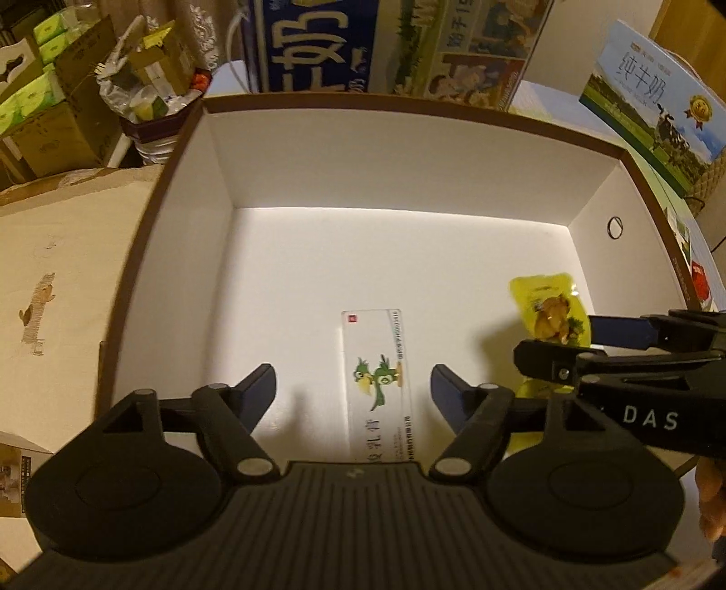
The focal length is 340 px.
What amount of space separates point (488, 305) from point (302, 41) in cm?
24.7

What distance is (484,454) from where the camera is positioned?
0.206 feet

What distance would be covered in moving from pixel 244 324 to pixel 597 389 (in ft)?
0.727

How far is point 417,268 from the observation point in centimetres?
26.9

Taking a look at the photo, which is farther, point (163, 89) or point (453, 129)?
point (163, 89)

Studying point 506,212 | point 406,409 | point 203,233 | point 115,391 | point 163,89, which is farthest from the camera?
point 163,89

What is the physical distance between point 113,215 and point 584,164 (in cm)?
83.8

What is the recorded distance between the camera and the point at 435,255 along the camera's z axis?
27.5 centimetres

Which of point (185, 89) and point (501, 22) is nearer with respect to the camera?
point (501, 22)

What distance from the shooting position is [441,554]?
0.124ft

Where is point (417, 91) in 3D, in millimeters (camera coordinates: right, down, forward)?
(57, -179, 269)

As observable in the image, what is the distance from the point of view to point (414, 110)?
19.8 centimetres

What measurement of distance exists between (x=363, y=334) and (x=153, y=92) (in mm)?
882

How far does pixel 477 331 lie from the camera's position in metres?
0.246

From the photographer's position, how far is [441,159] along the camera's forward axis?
0.776 feet

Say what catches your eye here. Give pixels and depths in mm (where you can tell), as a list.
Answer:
- white box (218, 182): 234 mm
- yellow snack pouch (551, 309)
- small flat carton (378, 386): 198 mm

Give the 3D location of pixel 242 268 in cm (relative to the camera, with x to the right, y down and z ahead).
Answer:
(-8.9, -1.5, 25.9)

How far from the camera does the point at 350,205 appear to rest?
0.286 m
